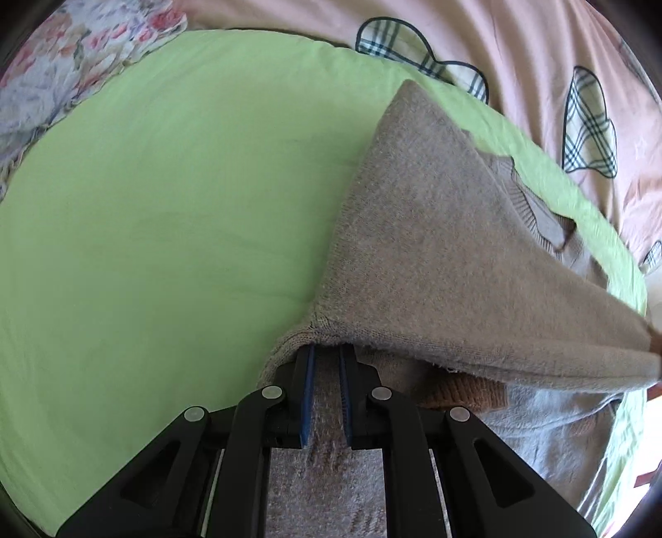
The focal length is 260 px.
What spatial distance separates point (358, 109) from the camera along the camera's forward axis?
18.8 cm

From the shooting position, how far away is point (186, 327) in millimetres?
110

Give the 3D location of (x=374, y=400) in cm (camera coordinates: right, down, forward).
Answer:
(1.5, 3.9, 7.3)

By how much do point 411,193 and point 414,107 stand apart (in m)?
0.065

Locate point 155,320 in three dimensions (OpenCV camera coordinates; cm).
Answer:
(-8.6, 2.1, 10.7)

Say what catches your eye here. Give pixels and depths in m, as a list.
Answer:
- sweater (447, 248): 0.132 m

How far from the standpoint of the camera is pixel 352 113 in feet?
0.606

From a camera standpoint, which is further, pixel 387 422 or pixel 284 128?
pixel 284 128

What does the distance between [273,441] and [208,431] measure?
20mm

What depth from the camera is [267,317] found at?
0.122 meters

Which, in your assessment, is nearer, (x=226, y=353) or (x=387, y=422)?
(x=387, y=422)

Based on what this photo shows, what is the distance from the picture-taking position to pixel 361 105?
0.192 m

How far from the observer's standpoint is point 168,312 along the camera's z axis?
11.0cm

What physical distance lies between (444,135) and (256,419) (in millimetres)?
190

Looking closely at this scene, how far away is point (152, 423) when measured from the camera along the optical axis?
8.7cm

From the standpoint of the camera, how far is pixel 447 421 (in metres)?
0.064

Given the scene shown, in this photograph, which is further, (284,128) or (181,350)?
(284,128)
